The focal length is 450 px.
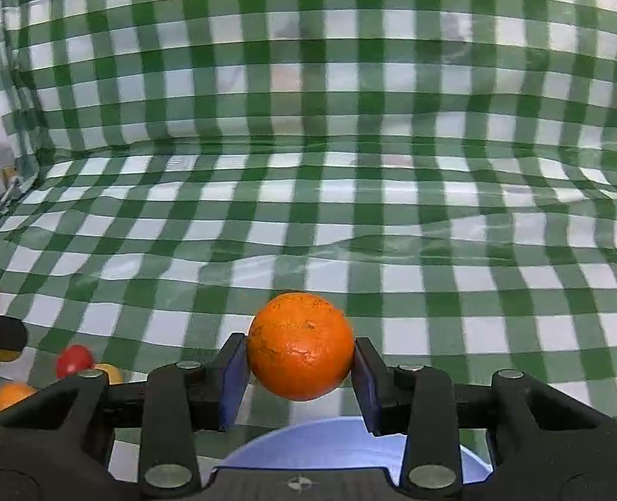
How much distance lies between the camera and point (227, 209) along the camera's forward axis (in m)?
0.443

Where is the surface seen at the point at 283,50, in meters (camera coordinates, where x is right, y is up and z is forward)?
(-0.027, 0.217, 0.451)

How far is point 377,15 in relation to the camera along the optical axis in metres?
0.423

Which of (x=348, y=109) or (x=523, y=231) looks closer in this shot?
(x=523, y=231)

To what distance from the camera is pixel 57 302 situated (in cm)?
35.8

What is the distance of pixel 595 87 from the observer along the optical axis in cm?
41.9

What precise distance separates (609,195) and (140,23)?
554 mm

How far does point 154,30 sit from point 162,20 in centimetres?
1.5

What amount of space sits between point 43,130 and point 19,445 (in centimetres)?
58.7

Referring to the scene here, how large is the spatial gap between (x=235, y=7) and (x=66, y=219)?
29.2cm

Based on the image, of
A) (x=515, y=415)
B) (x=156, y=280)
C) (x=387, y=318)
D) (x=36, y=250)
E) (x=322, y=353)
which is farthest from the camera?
(x=36, y=250)

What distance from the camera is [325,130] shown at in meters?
0.496

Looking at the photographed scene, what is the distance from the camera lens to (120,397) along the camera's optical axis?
88mm

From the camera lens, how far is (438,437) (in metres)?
0.070

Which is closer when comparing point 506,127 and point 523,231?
point 523,231

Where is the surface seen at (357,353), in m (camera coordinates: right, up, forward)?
(0.015, -0.031, 0.133)

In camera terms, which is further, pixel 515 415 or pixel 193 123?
pixel 193 123

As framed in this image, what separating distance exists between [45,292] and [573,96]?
0.600 meters

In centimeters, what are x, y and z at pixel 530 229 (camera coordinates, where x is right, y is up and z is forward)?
(21.1, 1.9, 38.7)

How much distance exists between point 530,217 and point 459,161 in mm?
120

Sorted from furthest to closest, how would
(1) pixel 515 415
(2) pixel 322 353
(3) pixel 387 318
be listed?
(3) pixel 387 318, (2) pixel 322 353, (1) pixel 515 415

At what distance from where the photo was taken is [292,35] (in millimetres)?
441

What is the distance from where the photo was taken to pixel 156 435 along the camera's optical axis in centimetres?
6.9
